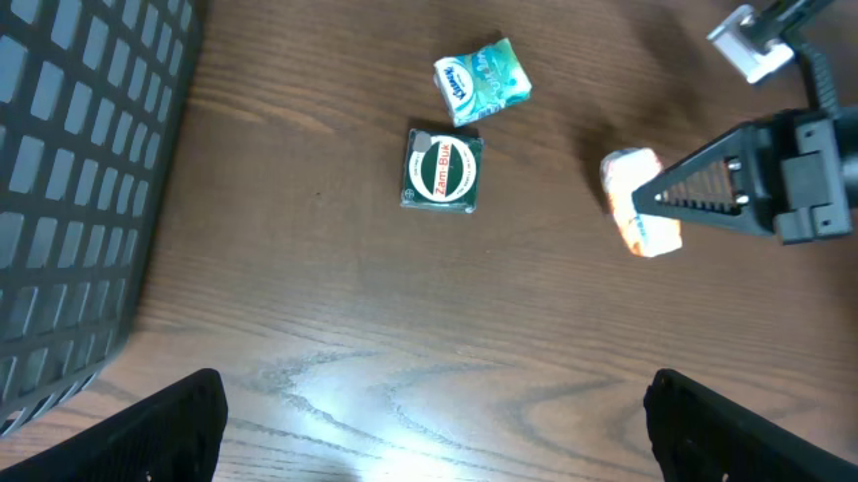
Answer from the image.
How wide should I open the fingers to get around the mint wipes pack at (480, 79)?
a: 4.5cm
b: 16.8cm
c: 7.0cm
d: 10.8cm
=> c: 7.0cm
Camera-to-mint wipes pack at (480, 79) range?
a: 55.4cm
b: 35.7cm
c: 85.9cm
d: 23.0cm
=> b: 35.7cm
